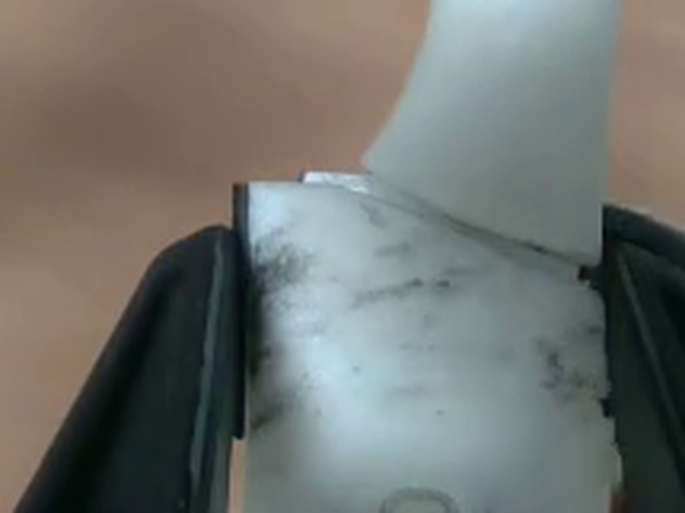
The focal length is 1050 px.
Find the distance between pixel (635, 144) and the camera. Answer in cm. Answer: Approx. 61.1 cm
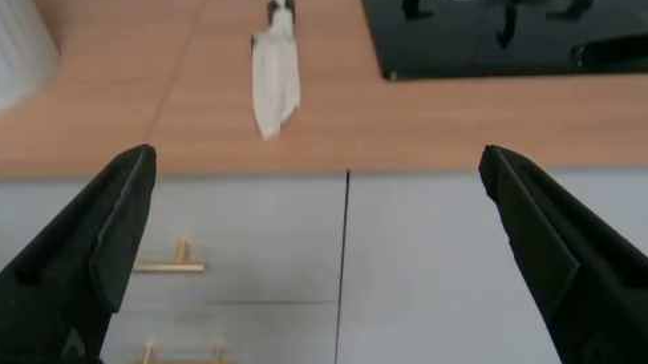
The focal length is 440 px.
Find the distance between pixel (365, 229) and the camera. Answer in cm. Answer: Approx. 40.1 cm
